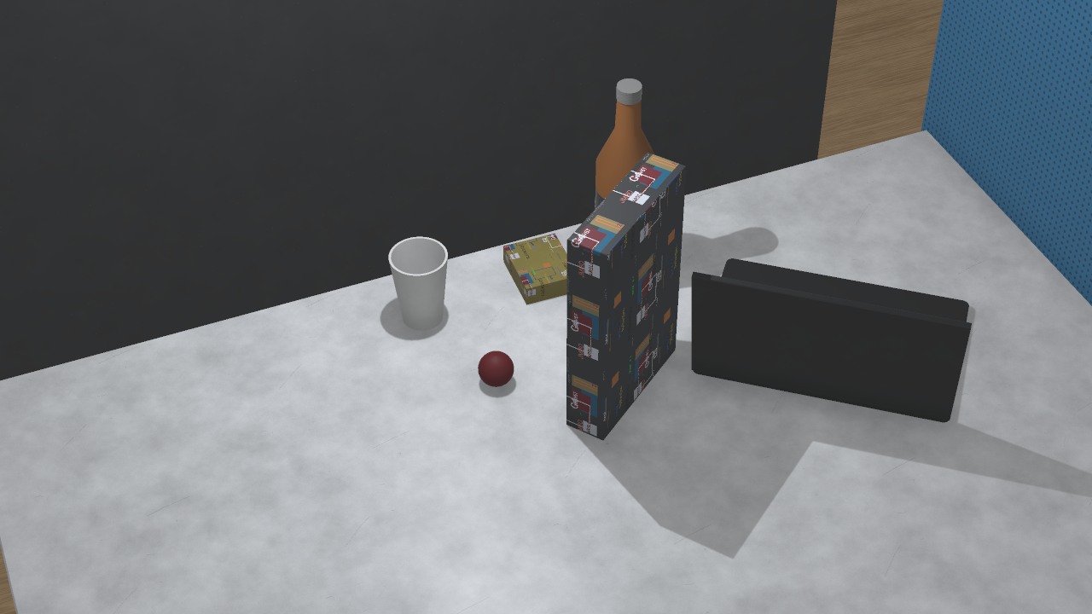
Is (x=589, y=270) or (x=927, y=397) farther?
(x=927, y=397)

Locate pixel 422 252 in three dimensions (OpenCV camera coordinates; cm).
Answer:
(-15.4, -6.8, 219.5)

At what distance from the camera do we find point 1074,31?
2.113m

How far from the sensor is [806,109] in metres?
2.820

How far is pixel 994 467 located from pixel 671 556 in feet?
1.313

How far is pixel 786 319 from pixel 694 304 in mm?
107

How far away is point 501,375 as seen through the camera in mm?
2108

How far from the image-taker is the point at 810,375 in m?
2.082

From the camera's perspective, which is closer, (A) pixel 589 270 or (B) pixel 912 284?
(A) pixel 589 270

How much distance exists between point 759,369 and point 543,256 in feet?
1.106

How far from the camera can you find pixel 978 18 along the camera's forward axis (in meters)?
2.303

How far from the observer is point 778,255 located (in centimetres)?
230.9

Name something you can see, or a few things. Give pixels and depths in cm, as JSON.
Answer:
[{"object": "laptop", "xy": [829, 338], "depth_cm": 200.9}]

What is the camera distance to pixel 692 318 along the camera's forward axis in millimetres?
2053

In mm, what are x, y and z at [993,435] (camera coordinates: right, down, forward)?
(526, 151, 2071)

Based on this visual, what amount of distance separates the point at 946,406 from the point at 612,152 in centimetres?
49.6

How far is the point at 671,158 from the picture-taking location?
109.18 inches

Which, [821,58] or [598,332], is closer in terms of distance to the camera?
[598,332]
